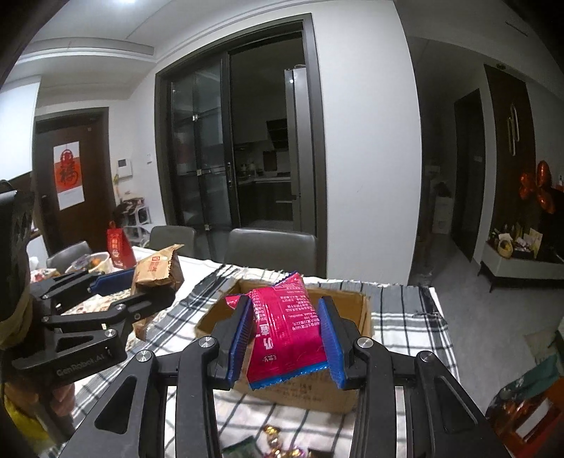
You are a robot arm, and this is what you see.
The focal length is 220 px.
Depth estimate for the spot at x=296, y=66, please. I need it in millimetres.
1271 millimetres
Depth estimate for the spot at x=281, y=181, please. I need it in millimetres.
3425 millimetres
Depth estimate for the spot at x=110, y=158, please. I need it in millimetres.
1630 millimetres
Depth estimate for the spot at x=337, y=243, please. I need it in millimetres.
1416 millimetres
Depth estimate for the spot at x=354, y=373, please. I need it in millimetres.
64 millimetres
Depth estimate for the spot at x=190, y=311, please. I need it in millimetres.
527 millimetres
